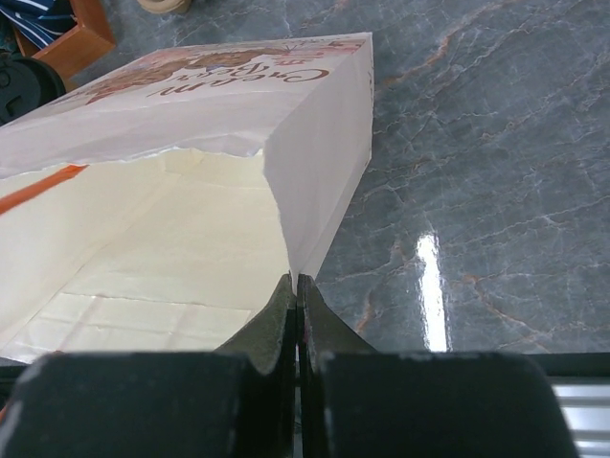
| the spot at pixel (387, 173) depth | 0.37 m |
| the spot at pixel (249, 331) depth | 0.09 m |
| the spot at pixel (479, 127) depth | 0.35 m |
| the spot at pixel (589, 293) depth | 0.33 m |
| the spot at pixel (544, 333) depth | 0.34 m |
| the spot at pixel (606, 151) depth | 0.33 m |
